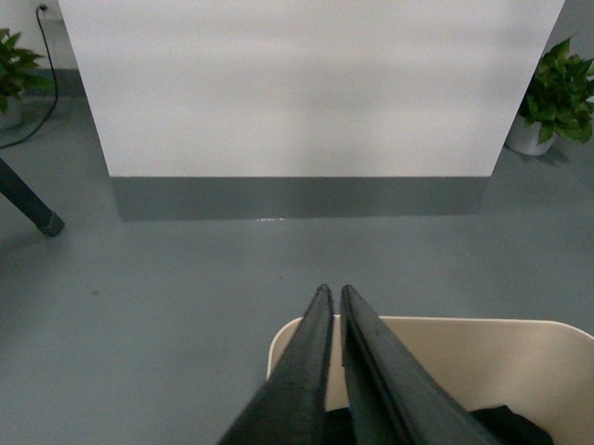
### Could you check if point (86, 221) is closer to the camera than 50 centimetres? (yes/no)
no

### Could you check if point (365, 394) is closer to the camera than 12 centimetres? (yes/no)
yes

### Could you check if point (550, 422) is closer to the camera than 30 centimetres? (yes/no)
no

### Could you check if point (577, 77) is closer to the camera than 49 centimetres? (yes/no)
no

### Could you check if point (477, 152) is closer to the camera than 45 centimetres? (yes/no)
no

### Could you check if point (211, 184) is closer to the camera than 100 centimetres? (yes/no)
yes

